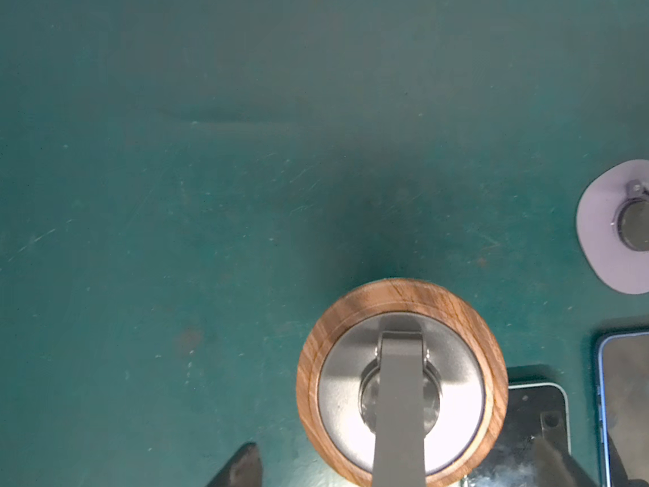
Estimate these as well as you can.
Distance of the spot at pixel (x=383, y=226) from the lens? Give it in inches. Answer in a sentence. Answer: The range from the camera to the spot at pixel (x=383, y=226) is 9.9 in.
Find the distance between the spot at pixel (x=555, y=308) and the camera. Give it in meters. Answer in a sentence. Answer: The z-distance from the camera to the spot at pixel (x=555, y=308) is 0.235 m.
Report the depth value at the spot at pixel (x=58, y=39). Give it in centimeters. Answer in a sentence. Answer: From the lens, the spot at pixel (x=58, y=39) is about 28.6 cm away.
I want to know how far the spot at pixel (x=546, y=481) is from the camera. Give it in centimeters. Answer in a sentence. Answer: The spot at pixel (x=546, y=481) lies at roughly 8.1 cm from the camera.
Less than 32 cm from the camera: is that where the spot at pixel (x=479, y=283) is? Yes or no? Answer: Yes
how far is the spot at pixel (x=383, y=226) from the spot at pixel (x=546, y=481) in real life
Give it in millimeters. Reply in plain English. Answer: Straight-line distance, the spot at pixel (x=546, y=481) to the spot at pixel (x=383, y=226): 183 mm.
